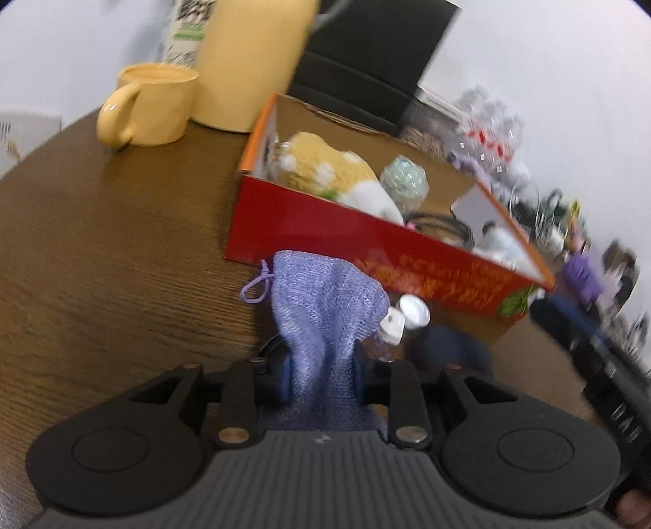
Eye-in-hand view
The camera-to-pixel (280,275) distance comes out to 16.6 centimeters.
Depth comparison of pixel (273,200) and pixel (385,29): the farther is pixel (385,29).
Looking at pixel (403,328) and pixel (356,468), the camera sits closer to pixel (356,468).
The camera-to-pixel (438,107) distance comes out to 42.6 centimeters.
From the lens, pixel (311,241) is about 19.6 centimeters away.
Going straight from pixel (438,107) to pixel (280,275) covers 43.4 centimeters.
